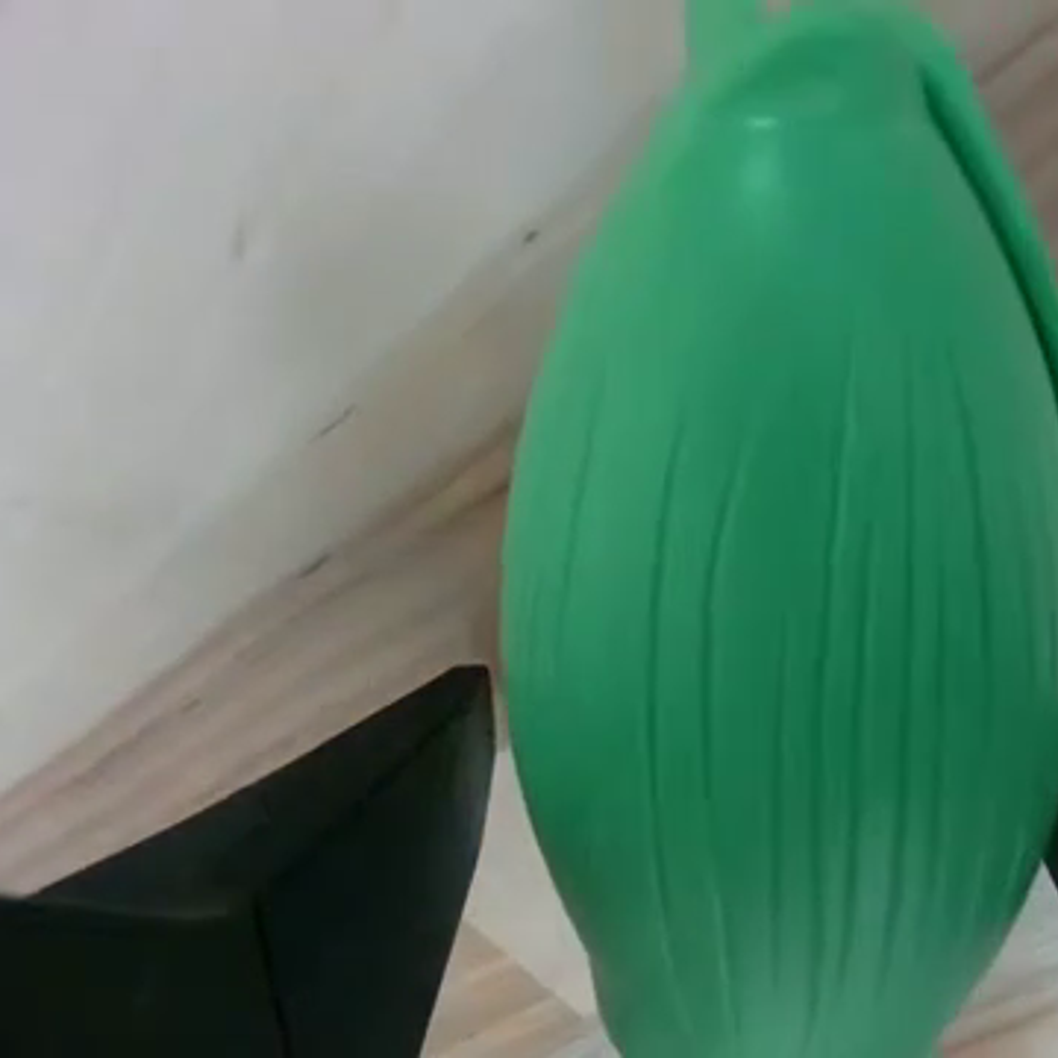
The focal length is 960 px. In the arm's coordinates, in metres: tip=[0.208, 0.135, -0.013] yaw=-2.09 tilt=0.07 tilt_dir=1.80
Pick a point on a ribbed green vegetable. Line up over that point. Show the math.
Ribbed green vegetable: at (797, 530)
Going straight down, the gripper lands at: (747, 705)
Offset right in the picture ~ 0.002 m
Offset up in the picture ~ 0.033 m
Picture right, in the arm's axes = (cos(yaw), sin(yaw)) = (cos(-2.09), sin(-2.09)) = (-0.496, -0.868)
Picture up, in the arm's axes = (-sin(yaw), cos(yaw)) = (0.868, -0.496)
Move = offset right * picture right + offset up * picture up = 0.002 * (-0.496, -0.868) + 0.033 * (0.868, -0.496) = (0.028, -0.018) m
New position = tip + move = (0.208, 0.135) + (0.028, -0.018) = (0.236, 0.117) m
Length of the move = sqrt(0.028**2 + (-0.018)**2) = 0.033 m
Lined up before the move (within 0.02 m)? 0.033 >= 0.02, so no
